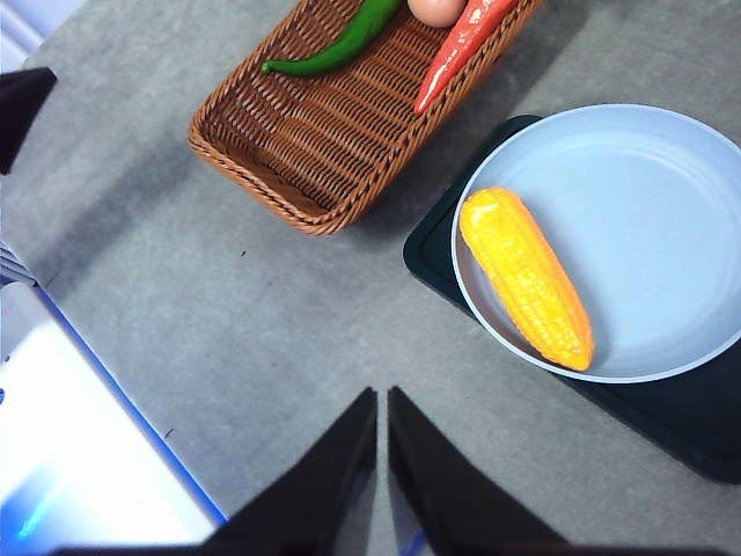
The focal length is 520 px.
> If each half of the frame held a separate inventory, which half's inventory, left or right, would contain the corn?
right
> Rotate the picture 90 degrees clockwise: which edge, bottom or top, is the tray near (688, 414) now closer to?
bottom
